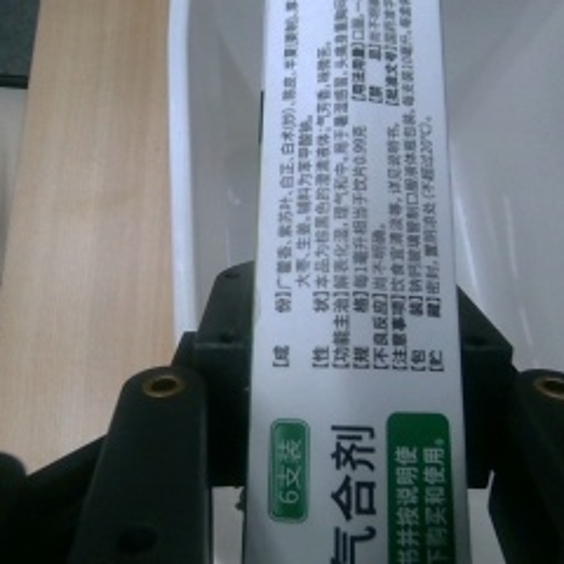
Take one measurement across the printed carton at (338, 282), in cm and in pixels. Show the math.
Physical size ~ 2.9 cm
Opposite edges: (257, 282), (454, 282)
Apparent size = 454 - 257 = 197 px
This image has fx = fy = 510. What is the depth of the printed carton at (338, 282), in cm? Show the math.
Depth = focal length * physical size / apparent size = 510 * 2.9 / 197 = 7.5 cm
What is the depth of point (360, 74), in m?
0.083
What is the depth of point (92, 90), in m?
0.335
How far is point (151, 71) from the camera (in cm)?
34.1
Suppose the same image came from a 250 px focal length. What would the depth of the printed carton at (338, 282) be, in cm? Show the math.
Depth = focal length * physical size / apparent size = 250 * 2.9 / 197 = 3.7 cm
